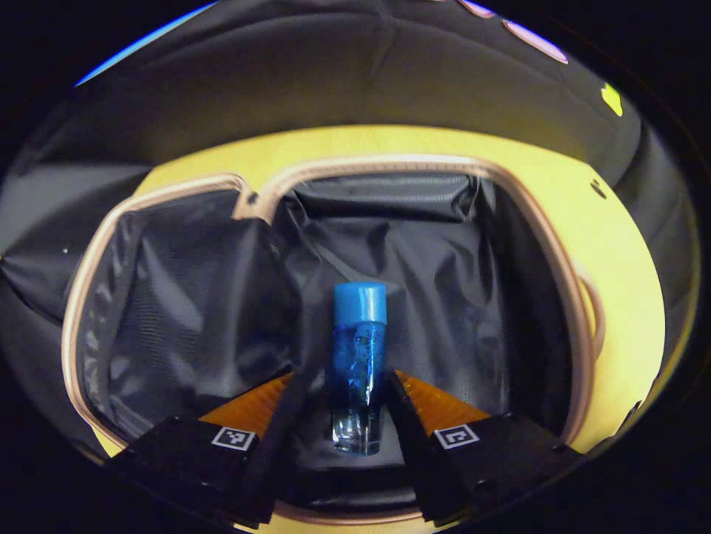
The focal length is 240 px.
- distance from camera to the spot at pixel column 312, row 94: 24 cm
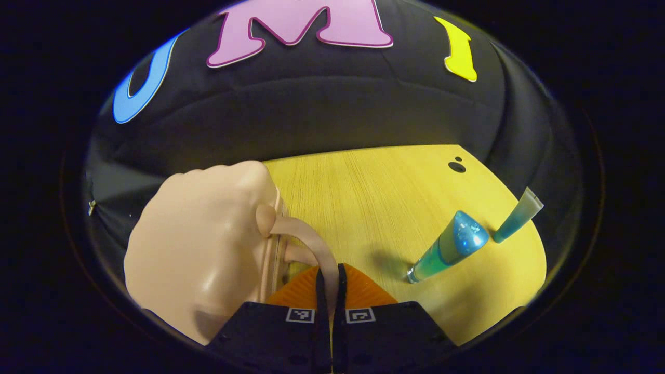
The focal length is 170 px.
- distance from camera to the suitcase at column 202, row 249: 9 cm
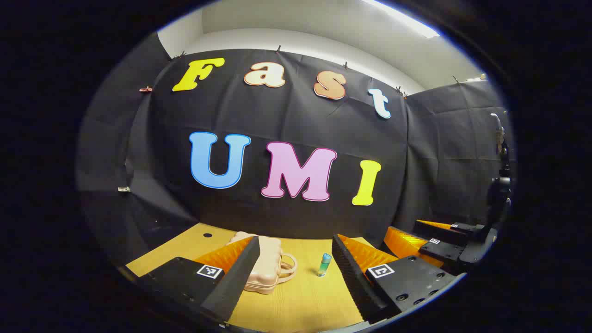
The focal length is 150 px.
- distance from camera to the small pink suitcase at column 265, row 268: 35 cm
